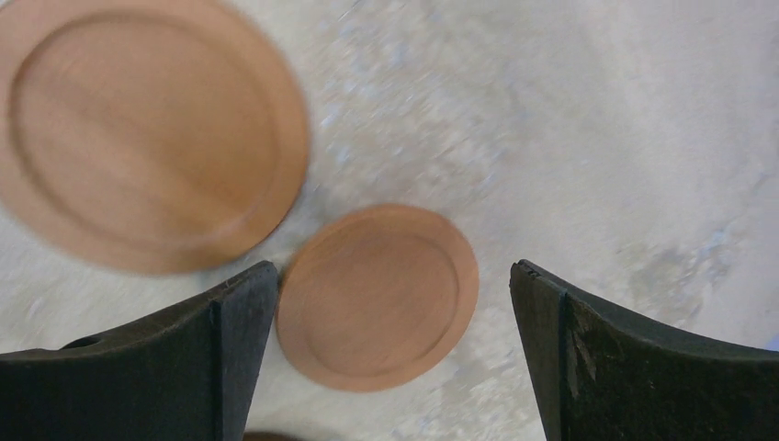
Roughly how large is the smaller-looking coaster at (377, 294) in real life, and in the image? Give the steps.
True size ≈ 9.1 cm
Opposite edges: (282, 350), (470, 247)
Apparent size = √((470 - 282)² + (350 - 247)²) = 214 px
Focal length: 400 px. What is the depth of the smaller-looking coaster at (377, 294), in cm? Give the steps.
Distance from the camera = focal length · true size / apparent size = 400 · 9.1 / 214 = 17.0 cm
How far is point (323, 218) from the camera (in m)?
0.152
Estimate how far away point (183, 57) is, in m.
0.118
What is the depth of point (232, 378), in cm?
10.9
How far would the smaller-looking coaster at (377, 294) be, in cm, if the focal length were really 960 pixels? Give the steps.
Distance from the camera = focal length · true size / apparent size = 960 · 9.1 / 214 = 40.8 cm
